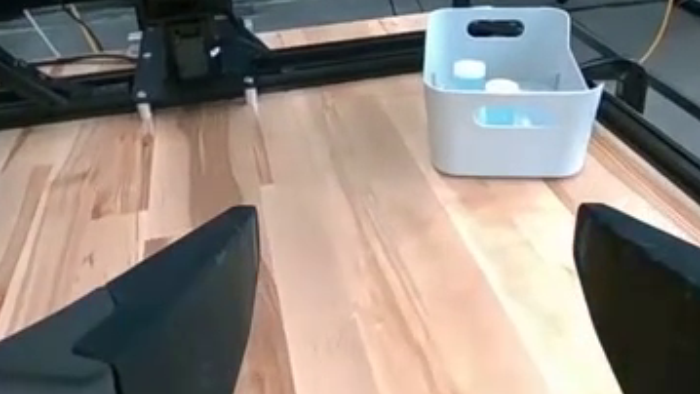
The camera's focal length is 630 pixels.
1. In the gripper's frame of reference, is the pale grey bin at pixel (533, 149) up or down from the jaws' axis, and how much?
Move 13.9 centimetres down.
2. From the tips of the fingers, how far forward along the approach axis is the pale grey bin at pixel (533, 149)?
The pale grey bin is 36.3 centimetres ahead.
